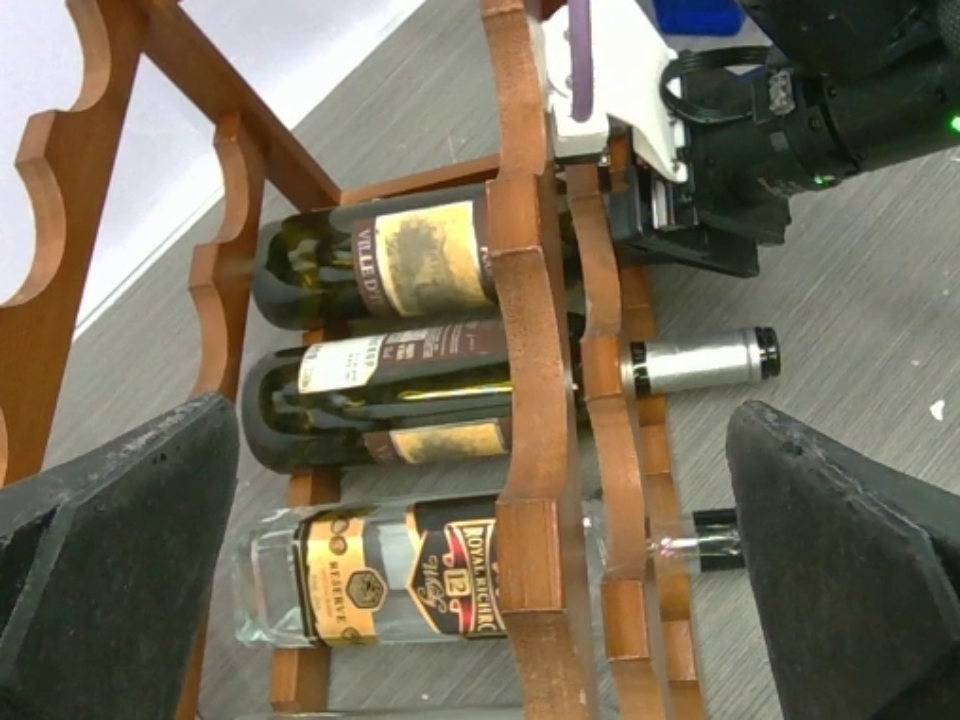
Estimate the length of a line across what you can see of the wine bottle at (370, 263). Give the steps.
Physical size: about 6.9 cm
Opposite edges: (364, 204), (376, 318)
Size in the image = sqrt((376 - 364)^2 + (318 - 204)^2) = 115 px
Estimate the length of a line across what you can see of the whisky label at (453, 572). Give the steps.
Physical size: about 6.4 cm
Opposite edges: (448, 499), (459, 636)
Size in the image = sqrt((459 - 448)^2 + (636 - 499)^2) = 137 px
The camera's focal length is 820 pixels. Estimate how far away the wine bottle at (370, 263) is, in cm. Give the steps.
Depth = focal length * physical size / size in the image = 820 * 6.9 / 115 = 49.2 cm
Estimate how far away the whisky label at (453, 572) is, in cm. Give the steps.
Depth = focal length * physical size / size in the image = 820 * 6.4 / 137 = 38.3 cm
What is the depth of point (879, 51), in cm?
26.7
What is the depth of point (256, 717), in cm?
40.8
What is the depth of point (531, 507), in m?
0.190
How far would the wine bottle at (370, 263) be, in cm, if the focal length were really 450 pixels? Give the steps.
Depth = focal length * physical size / size in the image = 450 * 6.9 / 115 = 27.0 cm
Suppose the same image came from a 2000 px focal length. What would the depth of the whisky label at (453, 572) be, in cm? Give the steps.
Depth = focal length * physical size / size in the image = 2000 * 6.4 / 137 = 93.4 cm
